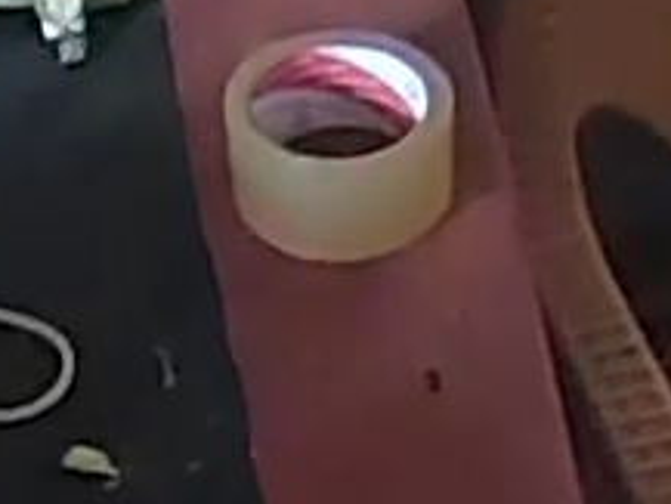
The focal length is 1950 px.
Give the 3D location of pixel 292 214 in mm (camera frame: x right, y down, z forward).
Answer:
(-19, -16, 849)

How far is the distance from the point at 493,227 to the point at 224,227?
0.391 feet

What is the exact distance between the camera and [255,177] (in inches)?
33.68

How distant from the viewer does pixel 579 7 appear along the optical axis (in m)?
1.254

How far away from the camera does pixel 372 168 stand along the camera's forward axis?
2.759 ft

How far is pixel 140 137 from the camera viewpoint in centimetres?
91.1

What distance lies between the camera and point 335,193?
839mm

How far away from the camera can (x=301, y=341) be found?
821mm

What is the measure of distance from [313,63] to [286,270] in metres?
0.097

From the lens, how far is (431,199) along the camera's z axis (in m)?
0.856

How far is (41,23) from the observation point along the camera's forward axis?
0.976 m

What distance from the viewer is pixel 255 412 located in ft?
2.593

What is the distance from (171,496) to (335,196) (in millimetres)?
156

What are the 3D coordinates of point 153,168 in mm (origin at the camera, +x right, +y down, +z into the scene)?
(-83, -38, 889)

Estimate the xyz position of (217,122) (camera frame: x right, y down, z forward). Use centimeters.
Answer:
(-5.5, -6.0, 91.0)
